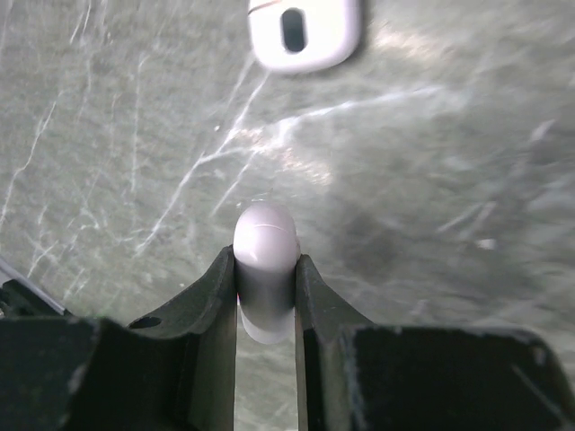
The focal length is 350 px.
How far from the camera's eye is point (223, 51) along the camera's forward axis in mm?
203

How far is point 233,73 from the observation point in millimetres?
205

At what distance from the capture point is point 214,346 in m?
0.084

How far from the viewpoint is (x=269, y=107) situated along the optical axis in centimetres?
20.1

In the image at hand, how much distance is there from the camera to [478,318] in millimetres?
186

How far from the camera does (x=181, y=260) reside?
0.873 feet

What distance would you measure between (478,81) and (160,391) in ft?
0.562

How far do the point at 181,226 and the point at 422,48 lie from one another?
0.189 m

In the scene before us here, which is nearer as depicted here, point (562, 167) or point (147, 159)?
point (562, 167)

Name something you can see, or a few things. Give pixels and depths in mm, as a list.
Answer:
- grey marbled table [431,180]: 176 mm

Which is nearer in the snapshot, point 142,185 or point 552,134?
point 552,134

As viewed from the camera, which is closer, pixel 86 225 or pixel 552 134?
pixel 552 134

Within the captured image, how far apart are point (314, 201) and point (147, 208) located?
0.134 meters

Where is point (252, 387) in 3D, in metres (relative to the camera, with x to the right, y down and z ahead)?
(-0.027, 0.133, 0.273)

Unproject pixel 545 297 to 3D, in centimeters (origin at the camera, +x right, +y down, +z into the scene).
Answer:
(12.7, 3.9, 17.0)

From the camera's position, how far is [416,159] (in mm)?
176

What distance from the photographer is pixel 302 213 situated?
212 millimetres

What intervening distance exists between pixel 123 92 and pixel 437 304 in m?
0.244
